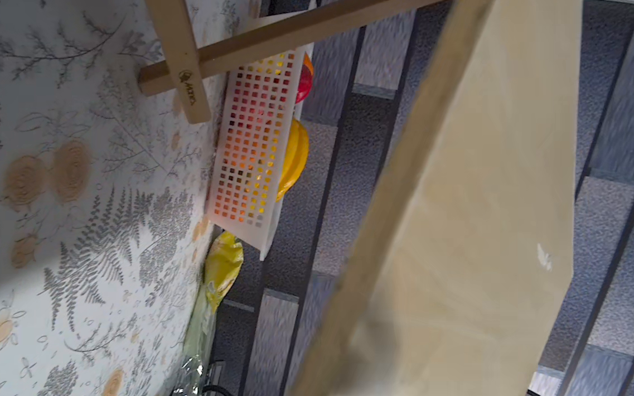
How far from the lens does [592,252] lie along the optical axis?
796 millimetres

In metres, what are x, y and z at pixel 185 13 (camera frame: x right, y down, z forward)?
(-0.081, -0.105, 0.221)

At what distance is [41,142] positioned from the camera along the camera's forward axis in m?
0.19

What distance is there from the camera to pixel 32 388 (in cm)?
21.6

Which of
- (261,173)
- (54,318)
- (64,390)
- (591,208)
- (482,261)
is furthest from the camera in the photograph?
(591,208)

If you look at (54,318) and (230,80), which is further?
(230,80)

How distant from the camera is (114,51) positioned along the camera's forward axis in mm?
246

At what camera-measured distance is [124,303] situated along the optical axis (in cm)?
33.5

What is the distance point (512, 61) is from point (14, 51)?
20.6cm

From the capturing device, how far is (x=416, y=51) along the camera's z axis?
760 mm

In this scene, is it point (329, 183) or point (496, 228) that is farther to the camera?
point (329, 183)

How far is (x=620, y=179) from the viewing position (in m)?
0.78

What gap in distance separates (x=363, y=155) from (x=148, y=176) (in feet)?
1.67

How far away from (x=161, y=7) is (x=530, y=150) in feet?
0.63

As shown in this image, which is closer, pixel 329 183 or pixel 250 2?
pixel 250 2

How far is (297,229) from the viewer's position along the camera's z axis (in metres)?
0.80

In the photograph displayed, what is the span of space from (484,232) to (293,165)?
1.721 feet

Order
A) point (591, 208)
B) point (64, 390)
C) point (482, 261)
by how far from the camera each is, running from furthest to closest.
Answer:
1. point (591, 208)
2. point (64, 390)
3. point (482, 261)

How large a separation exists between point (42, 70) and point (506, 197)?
8.88 inches

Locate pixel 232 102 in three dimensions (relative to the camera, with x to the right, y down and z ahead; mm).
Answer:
(-126, -129, 538)

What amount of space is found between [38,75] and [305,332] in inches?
29.34

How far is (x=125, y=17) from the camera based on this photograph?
0.828 feet

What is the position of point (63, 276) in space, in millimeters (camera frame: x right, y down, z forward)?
(-177, 51, 231)
